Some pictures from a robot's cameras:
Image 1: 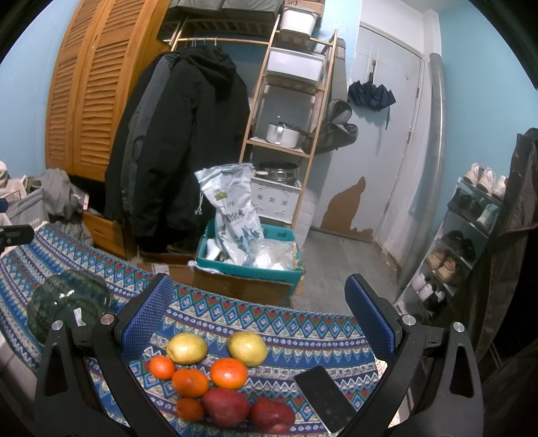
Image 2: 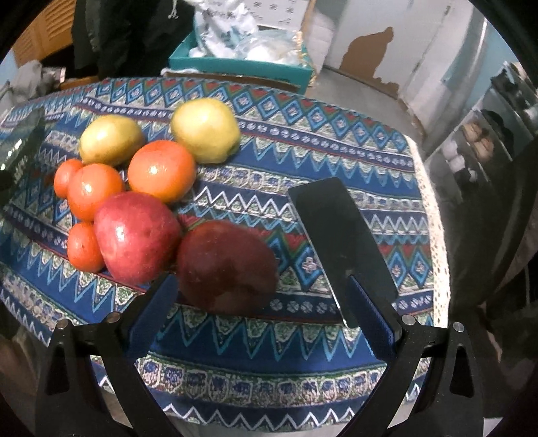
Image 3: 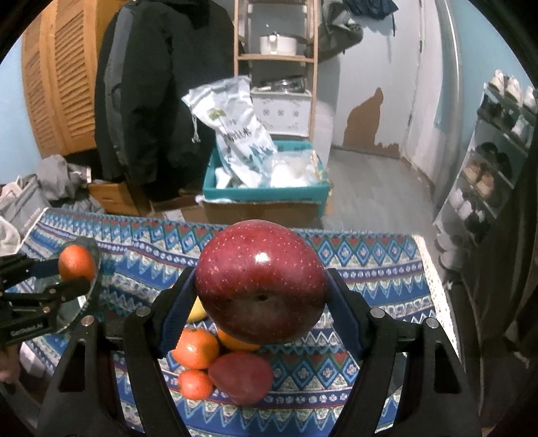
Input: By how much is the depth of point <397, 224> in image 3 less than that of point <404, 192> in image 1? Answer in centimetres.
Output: 54.4 centimetres
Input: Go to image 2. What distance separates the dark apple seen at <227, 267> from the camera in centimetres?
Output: 12.2 centimetres
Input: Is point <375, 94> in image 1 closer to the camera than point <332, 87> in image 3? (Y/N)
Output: N
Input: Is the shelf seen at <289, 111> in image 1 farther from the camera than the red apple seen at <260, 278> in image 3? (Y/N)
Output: Y
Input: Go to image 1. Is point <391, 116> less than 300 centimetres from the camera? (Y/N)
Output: Y
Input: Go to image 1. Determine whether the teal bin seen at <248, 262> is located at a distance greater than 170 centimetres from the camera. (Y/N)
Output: N
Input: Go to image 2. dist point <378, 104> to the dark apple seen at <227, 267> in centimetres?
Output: 154.4 centimetres
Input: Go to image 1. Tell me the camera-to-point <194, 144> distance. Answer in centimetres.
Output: 66.4 centimetres
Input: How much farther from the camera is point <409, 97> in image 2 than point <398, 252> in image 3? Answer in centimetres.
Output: 80.6 centimetres
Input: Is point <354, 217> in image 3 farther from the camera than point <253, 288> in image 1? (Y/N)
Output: Y
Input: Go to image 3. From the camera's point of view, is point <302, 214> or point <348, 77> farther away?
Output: point <348, 77>
